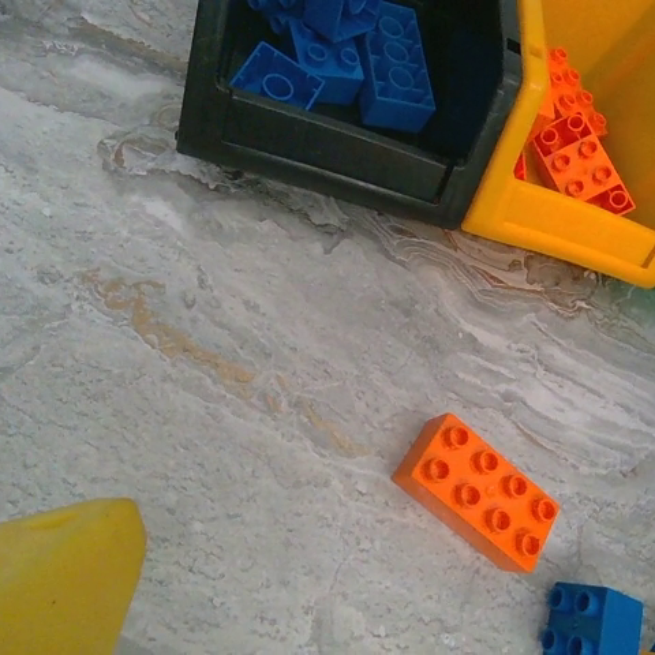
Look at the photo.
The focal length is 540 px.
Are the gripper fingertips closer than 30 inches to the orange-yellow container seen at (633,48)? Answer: Yes
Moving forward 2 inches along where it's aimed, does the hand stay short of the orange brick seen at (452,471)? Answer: Yes
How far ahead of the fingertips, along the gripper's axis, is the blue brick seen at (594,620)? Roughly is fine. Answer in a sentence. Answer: The forward distance from the fingertips along the approach axis to the blue brick seen at (594,620) is 3 inches.
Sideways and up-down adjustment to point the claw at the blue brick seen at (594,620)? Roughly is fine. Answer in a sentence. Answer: To center the blue brick seen at (594,620) on the tool axis, the gripper moves 3 inches right and 5 inches down.
